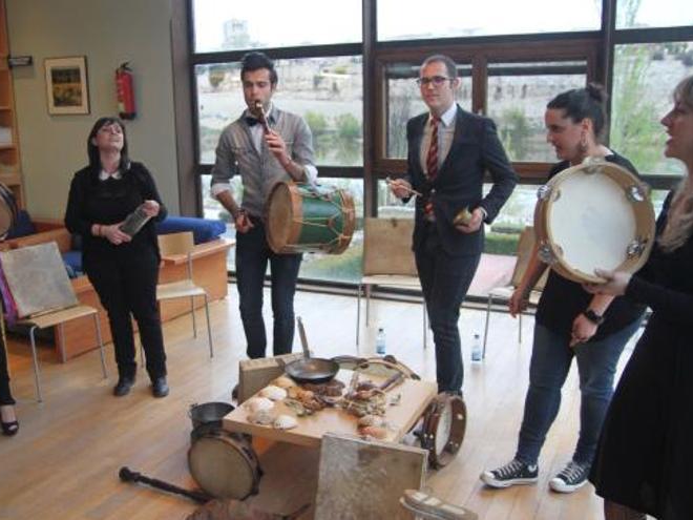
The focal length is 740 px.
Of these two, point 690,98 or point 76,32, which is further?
point 76,32

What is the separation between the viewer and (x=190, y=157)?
6306 millimetres

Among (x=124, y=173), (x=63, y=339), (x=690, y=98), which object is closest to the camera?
(x=690, y=98)

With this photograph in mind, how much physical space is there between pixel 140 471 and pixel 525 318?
9.45 feet

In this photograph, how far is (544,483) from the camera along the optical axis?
9.68 feet

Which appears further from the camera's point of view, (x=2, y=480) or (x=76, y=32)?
(x=76, y=32)

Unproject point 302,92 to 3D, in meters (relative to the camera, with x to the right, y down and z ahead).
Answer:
(-0.35, -1.33, 5.90)

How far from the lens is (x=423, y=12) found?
5306mm

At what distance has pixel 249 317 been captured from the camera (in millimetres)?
3655

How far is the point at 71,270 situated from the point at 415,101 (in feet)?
8.94

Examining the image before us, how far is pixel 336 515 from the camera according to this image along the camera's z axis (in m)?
2.50

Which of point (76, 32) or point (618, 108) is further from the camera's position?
point (76, 32)

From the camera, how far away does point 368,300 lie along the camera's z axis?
4.77m

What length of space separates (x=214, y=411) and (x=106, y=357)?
4.94 ft

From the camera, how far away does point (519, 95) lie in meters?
5.07

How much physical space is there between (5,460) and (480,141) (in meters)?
2.48

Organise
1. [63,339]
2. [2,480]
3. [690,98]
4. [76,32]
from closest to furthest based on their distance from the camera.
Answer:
[690,98] < [2,480] < [63,339] < [76,32]

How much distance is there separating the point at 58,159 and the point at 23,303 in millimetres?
3258

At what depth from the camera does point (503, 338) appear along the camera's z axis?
187 inches

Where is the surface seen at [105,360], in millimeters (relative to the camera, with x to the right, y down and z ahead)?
(-1449, 606, 4396)

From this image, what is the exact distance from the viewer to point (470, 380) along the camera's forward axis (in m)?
4.06

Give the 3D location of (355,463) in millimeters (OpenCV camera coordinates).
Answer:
(29, 676, 2467)

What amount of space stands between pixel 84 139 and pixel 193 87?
1189 millimetres
